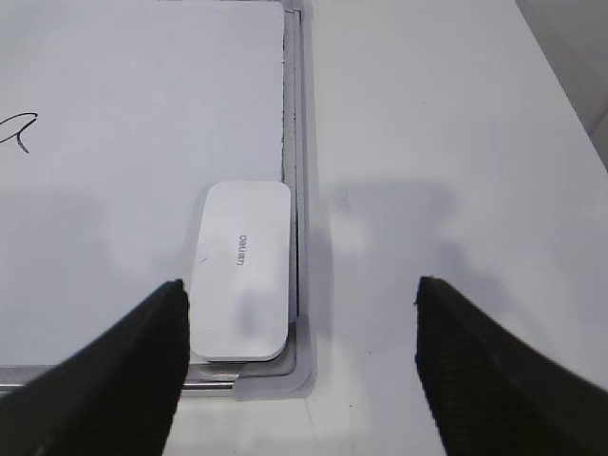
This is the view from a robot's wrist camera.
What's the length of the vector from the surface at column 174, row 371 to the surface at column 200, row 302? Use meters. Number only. 0.179
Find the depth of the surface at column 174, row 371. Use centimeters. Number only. 10.7
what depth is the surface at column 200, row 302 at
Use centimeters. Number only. 28.2
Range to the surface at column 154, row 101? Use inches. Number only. 17.1
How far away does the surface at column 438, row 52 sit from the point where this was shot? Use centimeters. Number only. 49.3
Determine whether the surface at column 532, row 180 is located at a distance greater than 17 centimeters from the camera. Yes.
